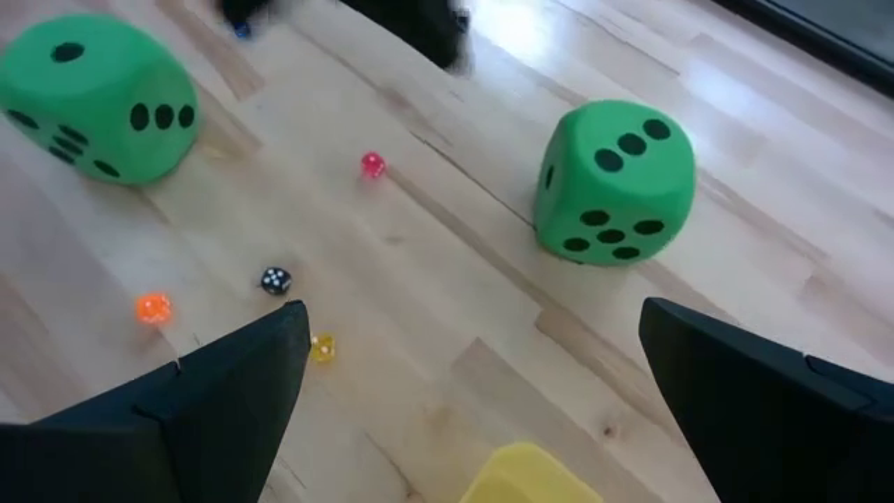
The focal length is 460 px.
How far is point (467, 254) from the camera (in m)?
0.317
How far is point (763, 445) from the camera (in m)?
0.073
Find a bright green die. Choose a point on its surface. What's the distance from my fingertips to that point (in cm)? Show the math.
Where the fingertips would meet: pixel (489, 326), depth ~ 10.9 cm
Bright green die: pixel (616, 187), depth ~ 25.2 cm
Forward = object depth - fingertip depth = 25.2 - 10.9 = 14.3 cm
Right of the fingertips ~ 8.4 cm
Down from the fingertips ~ -5.2 cm
Distance = sqrt(forward**2 + right**2 + down**2) = sqrt(14.3**2 + 8.4**2 + (-5.2)**2) = 17.4 cm
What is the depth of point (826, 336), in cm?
30.9
